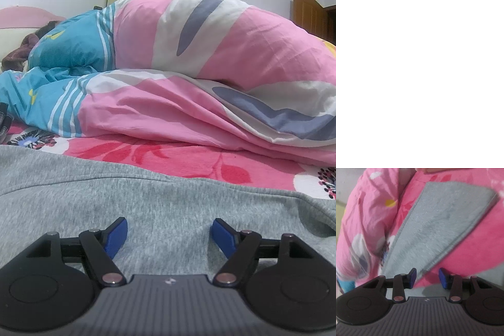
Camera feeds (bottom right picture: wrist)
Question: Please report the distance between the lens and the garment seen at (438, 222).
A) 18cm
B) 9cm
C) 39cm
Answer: A)

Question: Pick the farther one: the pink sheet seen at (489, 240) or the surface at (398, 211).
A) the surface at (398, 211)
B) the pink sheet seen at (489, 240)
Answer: A)

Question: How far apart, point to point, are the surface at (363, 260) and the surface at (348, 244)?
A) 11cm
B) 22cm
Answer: A)

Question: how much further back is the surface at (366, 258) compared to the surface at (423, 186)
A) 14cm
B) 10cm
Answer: B)

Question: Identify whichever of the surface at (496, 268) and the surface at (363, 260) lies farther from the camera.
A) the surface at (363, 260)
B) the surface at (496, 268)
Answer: A)

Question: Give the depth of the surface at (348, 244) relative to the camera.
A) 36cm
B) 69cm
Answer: A)

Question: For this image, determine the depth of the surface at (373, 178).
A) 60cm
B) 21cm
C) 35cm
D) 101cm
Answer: C)

